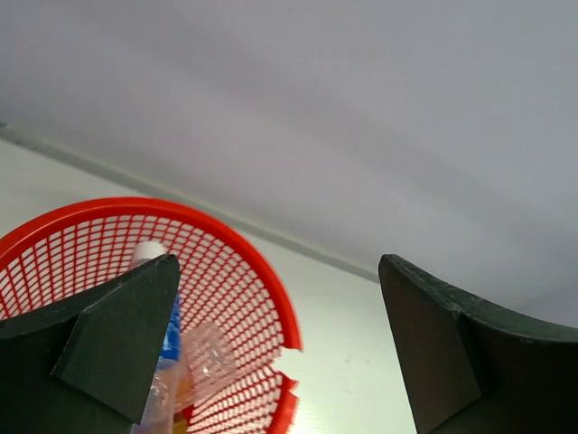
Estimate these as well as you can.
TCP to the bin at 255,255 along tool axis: 5 inches
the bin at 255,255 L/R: left
